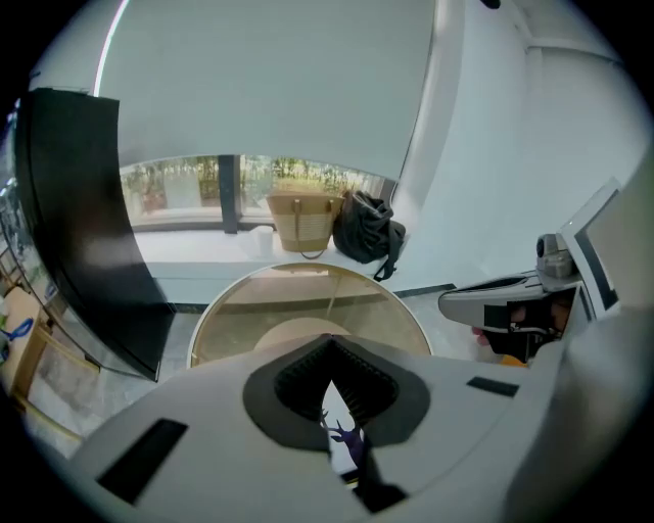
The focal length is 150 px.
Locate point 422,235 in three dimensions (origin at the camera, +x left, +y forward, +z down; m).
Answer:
(-0.535, 0.790, -0.144)

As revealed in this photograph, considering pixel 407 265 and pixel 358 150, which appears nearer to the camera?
pixel 358 150

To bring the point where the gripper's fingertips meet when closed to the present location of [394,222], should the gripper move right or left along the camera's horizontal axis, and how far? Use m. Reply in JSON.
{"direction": "right", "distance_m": 0.345}

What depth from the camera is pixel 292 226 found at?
62.3 cm

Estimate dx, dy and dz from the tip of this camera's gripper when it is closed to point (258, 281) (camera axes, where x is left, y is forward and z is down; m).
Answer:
(0.230, 0.351, 0.012)

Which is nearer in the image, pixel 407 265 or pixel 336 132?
pixel 336 132

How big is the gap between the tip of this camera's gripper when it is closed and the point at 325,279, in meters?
0.463

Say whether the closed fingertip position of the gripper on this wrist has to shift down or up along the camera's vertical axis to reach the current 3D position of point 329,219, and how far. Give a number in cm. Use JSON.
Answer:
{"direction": "up", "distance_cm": 24.0}

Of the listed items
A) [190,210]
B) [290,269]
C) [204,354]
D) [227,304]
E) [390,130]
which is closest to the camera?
[204,354]

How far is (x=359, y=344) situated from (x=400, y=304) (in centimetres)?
44.8

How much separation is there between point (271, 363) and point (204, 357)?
1.129ft

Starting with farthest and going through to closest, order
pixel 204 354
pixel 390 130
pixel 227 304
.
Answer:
1. pixel 390 130
2. pixel 227 304
3. pixel 204 354

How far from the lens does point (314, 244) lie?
70.8 centimetres

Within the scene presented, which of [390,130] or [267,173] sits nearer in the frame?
[390,130]

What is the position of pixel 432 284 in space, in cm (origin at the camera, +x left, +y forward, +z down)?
(-91.6, 119.4, 20.9)

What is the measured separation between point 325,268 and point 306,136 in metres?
0.555

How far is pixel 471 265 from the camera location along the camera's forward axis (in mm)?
1191

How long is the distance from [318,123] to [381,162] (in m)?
0.366

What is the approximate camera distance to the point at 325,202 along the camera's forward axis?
0.630 m

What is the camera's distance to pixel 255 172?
76.0cm

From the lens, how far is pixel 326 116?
508mm

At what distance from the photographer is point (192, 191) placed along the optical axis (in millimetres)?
774

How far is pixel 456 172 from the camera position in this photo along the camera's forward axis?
585mm

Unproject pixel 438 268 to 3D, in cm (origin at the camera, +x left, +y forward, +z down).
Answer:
(-86.4, 105.3, 5.8)

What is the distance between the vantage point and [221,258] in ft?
1.852

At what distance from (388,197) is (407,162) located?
0.231 meters

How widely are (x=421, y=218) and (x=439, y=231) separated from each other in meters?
0.216
